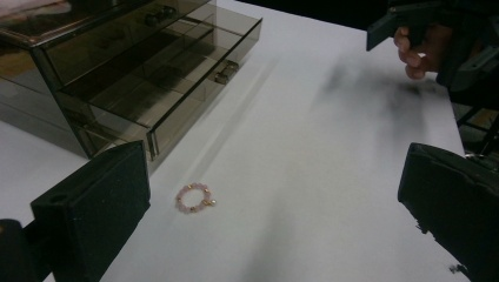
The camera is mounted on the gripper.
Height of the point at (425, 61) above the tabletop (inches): 2
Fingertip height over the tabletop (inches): 4
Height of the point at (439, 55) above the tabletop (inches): 2
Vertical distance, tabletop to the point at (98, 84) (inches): 2
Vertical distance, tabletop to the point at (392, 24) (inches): 3
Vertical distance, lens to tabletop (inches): 7
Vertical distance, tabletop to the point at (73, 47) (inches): 4
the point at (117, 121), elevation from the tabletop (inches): 2
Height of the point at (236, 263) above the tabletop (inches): 0
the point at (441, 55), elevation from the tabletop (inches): 2
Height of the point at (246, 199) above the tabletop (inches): 0
